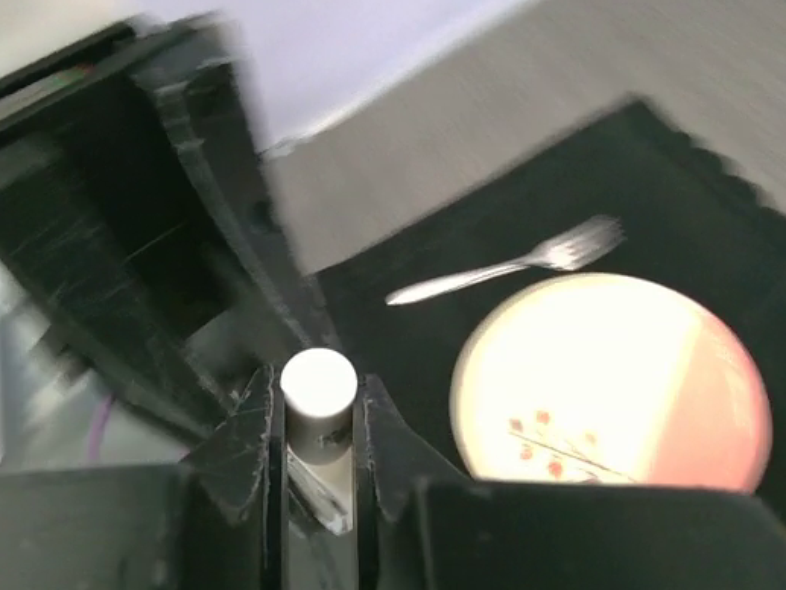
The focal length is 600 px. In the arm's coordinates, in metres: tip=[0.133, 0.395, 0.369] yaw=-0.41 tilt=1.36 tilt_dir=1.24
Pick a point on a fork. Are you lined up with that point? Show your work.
Fork: pixel (581, 245)
Going straight down, the gripper lands at: (495, 534)
Gap right in the picture: about 0.095 m
Gap up in the picture: about 0.223 m
Picture right, in the arm's axes = (cos(yaw), sin(yaw)) = (cos(-0.41), sin(-0.41)) = (0.917, -0.399)
Picture up, in the arm's axes = (-sin(yaw), cos(yaw)) = (0.399, 0.917)
Move = gap right * picture right + gap up * picture up = 0.095 * (0.917, -0.399) + 0.223 * (0.399, 0.917) = (0.176, 0.167) m
New position = tip + move = (0.133, 0.395) + (0.176, 0.167) = (0.309, 0.562) m
Distance to move = sqrt(0.176^2 + 0.167^2) = 0.243 m
Lined up (within 0.02 m)? 0.243 >= 0.02, so no
